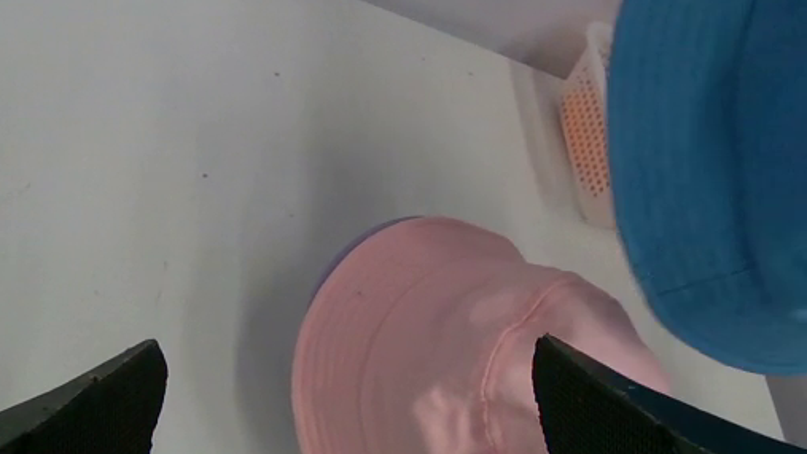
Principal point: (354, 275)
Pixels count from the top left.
What would the camera-frame (x forward, y left, z up) coordinates of the pink brim be, in m, if you shifted the origin to the gripper's fingertips?
(0.243, -0.031, 0.030)
